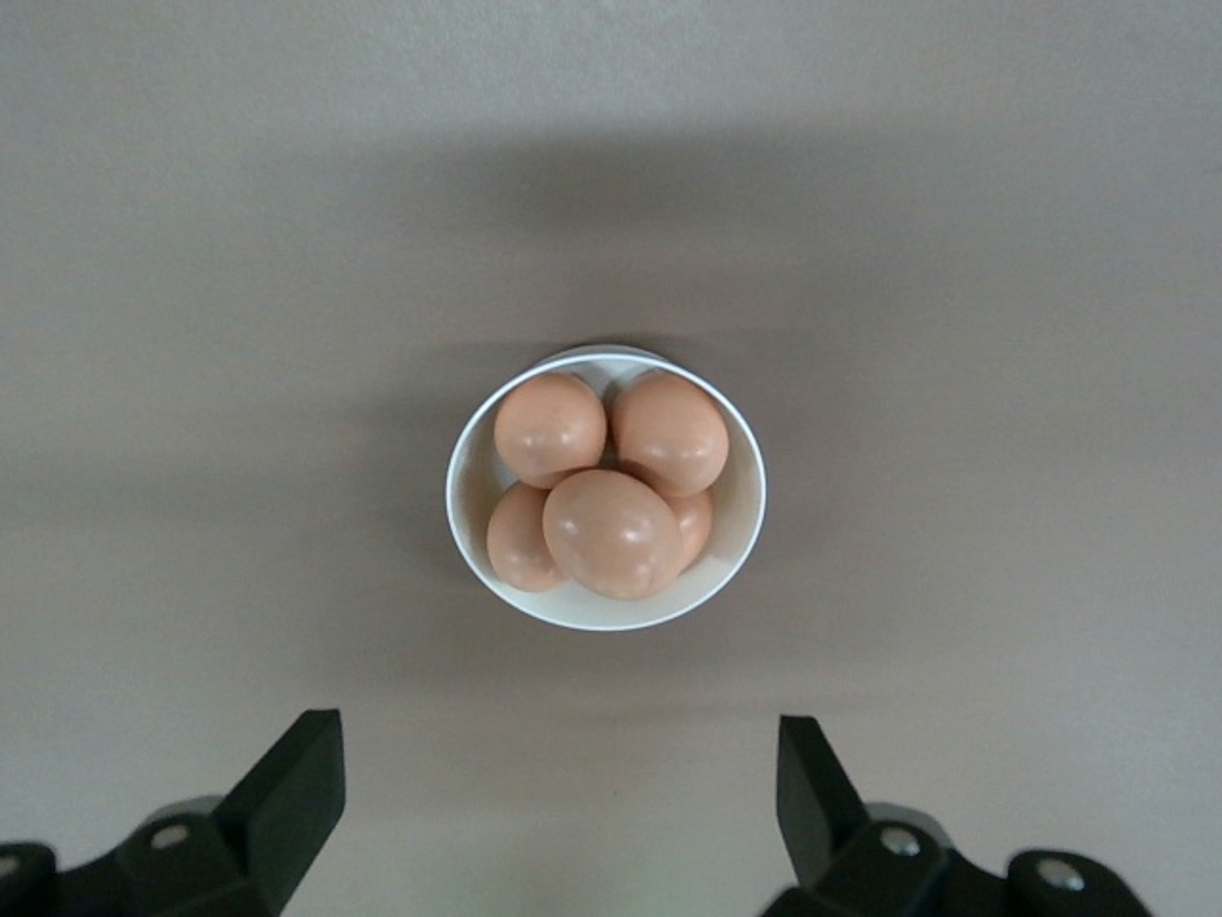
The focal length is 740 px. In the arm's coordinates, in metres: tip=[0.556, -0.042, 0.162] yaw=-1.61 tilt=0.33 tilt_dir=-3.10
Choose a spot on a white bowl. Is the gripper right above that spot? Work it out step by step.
White bowl: pixel (478, 478)
Where the gripper would land: (571, 519)
Gap right in the picture ~ -0.037 m
Gap up in the picture ~ -0.004 m
Picture right, in the arm's axes = (cos(yaw), sin(yaw)) = (cos(-1.61), sin(-1.61)) = (-0.039, -0.999)
Picture up, in the arm's axes = (-sin(yaw), cos(yaw)) = (0.999, -0.039)
Move = gap right * picture right + gap up * picture up = -0.037 * (-0.039, -0.999) + (-0.004) * (0.999, -0.039) = (-0.003, 0.037) m
Target = tip + move = (0.556, -0.042) + (-0.003, 0.037) = (0.553, -0.005) m
Length of the move = sqrt((-0.003)**2 + 0.037**2) = 0.037 m
Lined up (within 0.02 m)? 0.037 >= 0.02, so no
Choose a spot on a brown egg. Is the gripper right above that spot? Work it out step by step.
Brown egg: pixel (613, 533)
Where the gripper would land: (571, 519)
Gap right in the picture ~ 0.013 m
Gap up in the picture ~ -0.004 m
Picture right, in the arm's axes = (cos(yaw), sin(yaw)) = (cos(-1.61), sin(-1.61)) = (-0.039, -0.999)
Picture up, in the arm's axes = (-sin(yaw), cos(yaw)) = (0.999, -0.039)
Move = gap right * picture right + gap up * picture up = 0.013 * (-0.039, -0.999) + (-0.004) * (0.999, -0.039) = (-0.005, -0.013) m
Target = tip + move = (0.556, -0.042) + (-0.005, -0.013) = (0.551, -0.055) m
Length of the move = sqrt((-0.005)**2 + (-0.013)**2) = 0.014 m
Lined up (within 0.02 m)? 0.014 < 0.02, so yes
